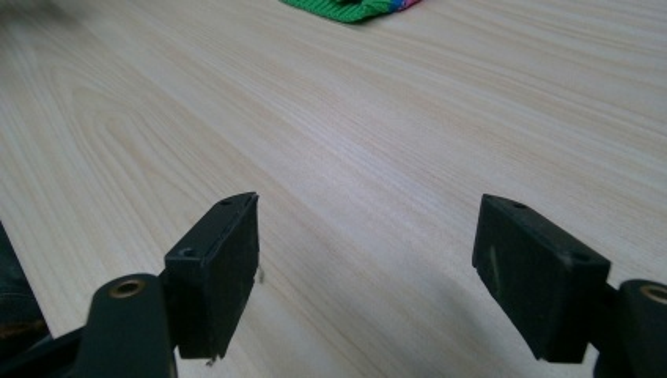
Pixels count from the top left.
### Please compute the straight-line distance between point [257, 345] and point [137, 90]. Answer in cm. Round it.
Straight line: 18cm.

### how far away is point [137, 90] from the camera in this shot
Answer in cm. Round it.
Close to 21cm.

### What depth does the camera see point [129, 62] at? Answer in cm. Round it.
23cm, roughly.

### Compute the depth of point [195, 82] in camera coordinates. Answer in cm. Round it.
Looks like 21cm.

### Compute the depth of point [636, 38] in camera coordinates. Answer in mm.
It's 167mm away.

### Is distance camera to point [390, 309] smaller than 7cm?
nope

